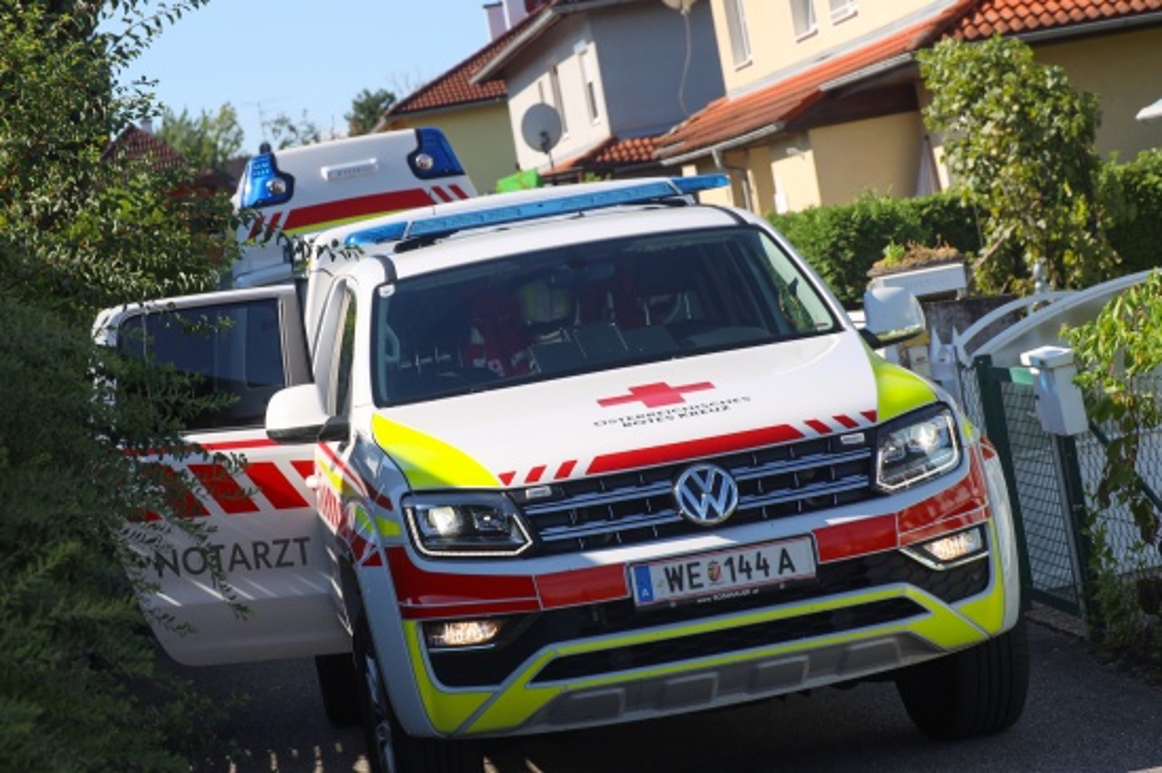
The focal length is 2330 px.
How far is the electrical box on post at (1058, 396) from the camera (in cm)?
882.0
